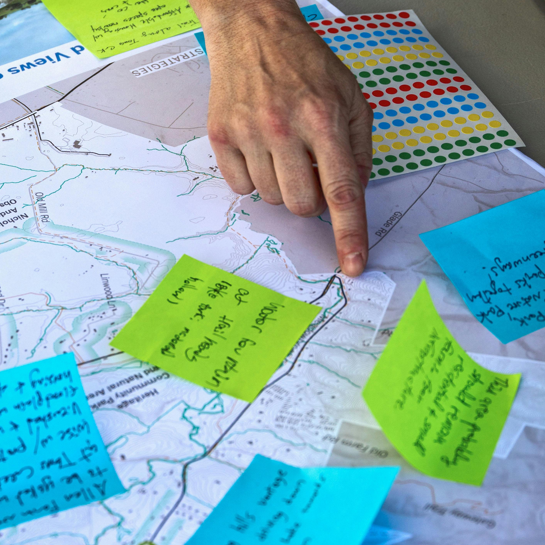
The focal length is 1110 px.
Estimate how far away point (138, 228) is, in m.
0.611
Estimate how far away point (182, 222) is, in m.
0.615
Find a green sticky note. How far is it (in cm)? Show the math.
Pixel: (437, 398)
Endpoints: (403, 313), (478, 485)
Apparent size = √((478 − 403)² + (485 − 313)²) = 188 px
Physical size ≈ 8.8 cm
Distance from the camera = focal length × physical size / apparent size = 1110 × 8.8 / 188 = 52.0 cm
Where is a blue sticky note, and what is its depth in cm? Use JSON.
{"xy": [289, 527], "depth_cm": 48.8}
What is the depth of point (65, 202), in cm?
62.4
